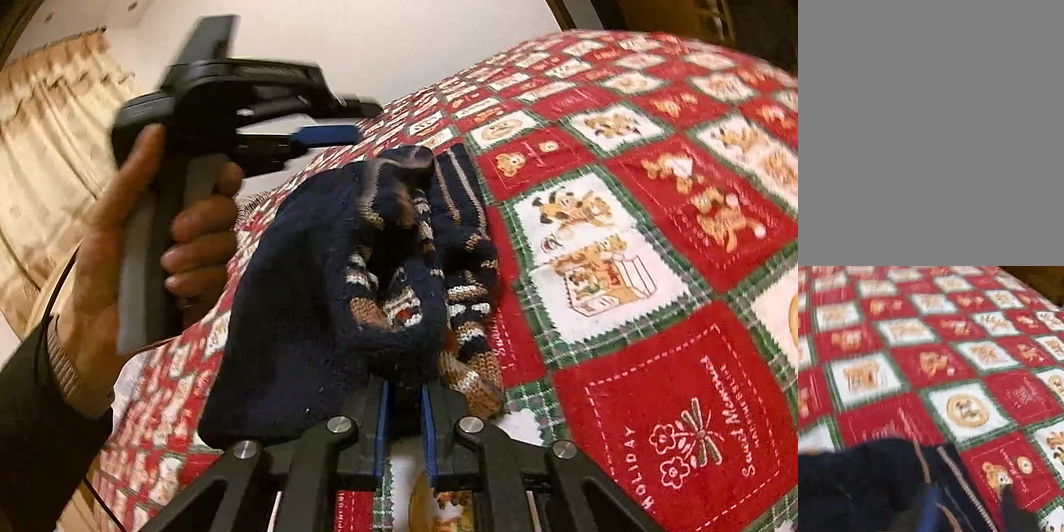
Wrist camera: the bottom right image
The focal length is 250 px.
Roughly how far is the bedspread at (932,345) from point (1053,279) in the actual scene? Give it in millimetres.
2033 millimetres

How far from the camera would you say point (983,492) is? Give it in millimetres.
218 millimetres

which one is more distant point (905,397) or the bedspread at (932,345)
the bedspread at (932,345)

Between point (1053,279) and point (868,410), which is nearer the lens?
point (868,410)

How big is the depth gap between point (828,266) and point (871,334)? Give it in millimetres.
229 millimetres

